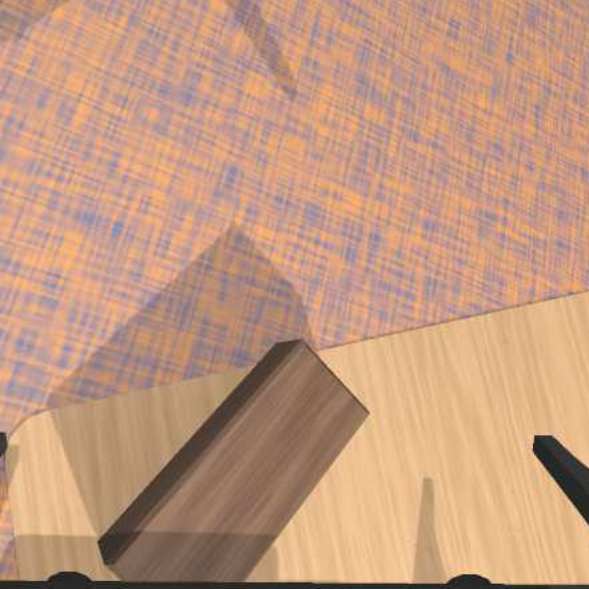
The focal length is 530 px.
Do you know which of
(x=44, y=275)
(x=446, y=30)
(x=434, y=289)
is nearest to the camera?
(x=44, y=275)

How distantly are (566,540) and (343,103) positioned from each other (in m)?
0.152

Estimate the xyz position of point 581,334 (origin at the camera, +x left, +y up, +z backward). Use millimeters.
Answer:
(-99, -14, -191)

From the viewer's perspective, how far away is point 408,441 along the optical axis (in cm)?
15.5

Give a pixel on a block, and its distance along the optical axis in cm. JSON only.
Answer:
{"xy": [238, 474], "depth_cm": 11.4}

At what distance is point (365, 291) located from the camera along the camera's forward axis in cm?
15.7

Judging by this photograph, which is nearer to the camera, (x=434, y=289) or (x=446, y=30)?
(x=434, y=289)

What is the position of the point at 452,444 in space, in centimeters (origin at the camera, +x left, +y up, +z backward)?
(-4.6, -4.4, -16.1)

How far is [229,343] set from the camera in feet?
0.450

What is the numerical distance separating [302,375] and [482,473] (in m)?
0.075

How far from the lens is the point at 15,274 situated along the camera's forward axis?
11.8 centimetres

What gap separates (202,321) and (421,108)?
104mm

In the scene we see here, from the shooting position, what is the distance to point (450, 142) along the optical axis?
0.591 ft

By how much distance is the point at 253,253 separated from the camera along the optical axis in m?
0.144

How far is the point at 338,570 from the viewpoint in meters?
0.140

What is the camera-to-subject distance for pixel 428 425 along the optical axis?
158 mm

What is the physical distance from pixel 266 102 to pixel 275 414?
0.292ft

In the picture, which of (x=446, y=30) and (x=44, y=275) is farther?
(x=446, y=30)
